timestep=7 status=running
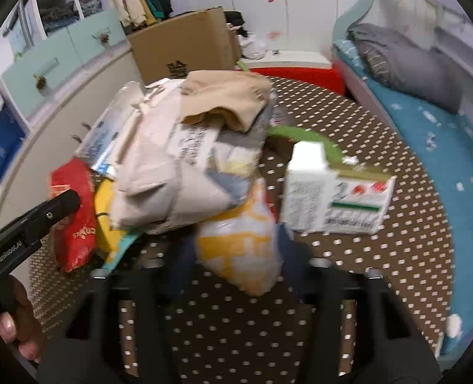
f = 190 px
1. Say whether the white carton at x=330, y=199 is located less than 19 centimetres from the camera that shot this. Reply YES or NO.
YES
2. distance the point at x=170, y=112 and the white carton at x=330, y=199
~12.6 centimetres
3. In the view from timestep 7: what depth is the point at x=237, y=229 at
~9.7 centimetres
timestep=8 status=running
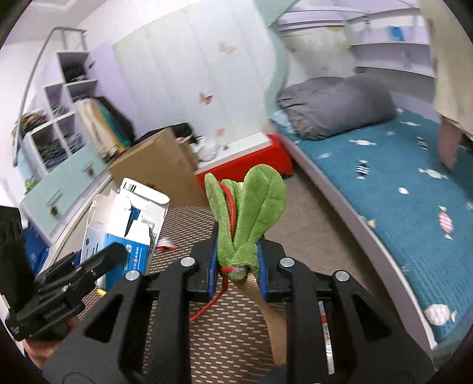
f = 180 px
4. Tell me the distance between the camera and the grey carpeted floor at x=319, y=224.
~110.8 centimetres
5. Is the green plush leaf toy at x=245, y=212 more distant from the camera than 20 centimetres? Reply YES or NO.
NO
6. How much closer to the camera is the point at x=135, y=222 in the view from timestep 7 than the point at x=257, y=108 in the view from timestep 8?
153.7 centimetres
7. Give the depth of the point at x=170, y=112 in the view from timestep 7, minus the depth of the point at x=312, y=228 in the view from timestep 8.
-97.9 centimetres
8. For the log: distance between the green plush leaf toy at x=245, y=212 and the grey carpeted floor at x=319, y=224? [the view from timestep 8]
~117.8 centimetres
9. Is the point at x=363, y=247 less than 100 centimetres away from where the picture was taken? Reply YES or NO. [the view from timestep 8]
YES
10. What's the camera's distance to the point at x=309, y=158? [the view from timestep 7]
~10.2 centimetres
